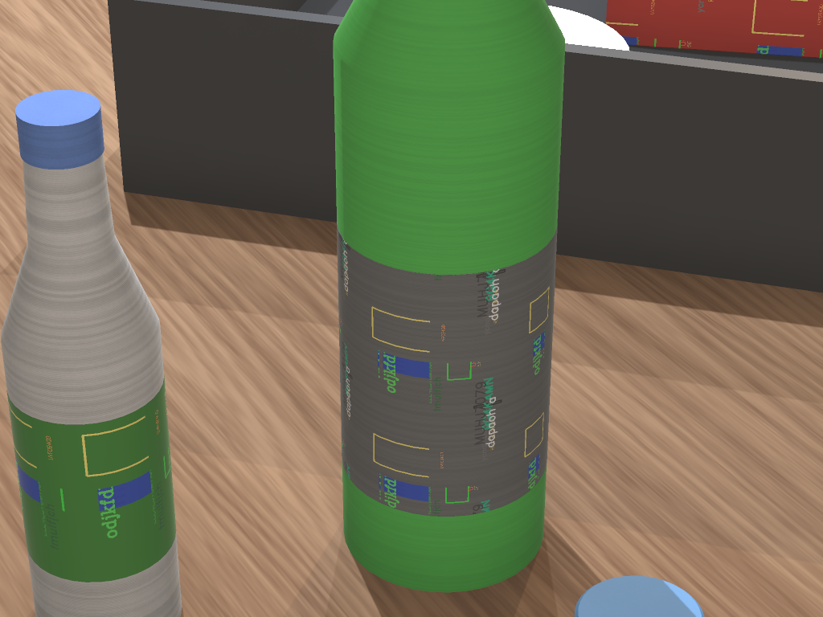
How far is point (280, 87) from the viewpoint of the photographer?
107.4cm

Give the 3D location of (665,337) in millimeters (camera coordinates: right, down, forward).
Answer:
(129, 15, 1004)

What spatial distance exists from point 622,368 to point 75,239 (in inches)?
13.96

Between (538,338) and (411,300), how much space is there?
60 mm

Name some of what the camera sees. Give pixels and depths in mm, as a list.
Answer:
- bottle [86, 385]: 727 mm

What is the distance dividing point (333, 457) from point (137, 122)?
0.29 meters

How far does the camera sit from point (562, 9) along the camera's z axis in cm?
131.7

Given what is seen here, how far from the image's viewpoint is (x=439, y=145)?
72.3cm

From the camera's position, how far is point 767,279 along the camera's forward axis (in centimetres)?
104.7

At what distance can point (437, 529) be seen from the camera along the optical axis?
81.5 cm

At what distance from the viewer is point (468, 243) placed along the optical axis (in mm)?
745

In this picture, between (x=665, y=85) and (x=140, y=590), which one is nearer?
(x=140, y=590)

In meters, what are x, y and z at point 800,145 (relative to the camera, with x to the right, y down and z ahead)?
(0.198, -0.083, 1.004)

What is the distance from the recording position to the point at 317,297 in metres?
1.04

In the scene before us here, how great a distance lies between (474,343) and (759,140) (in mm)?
302

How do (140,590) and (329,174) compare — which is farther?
(329,174)

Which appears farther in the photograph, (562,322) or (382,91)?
(562,322)

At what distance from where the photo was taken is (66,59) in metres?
1.30
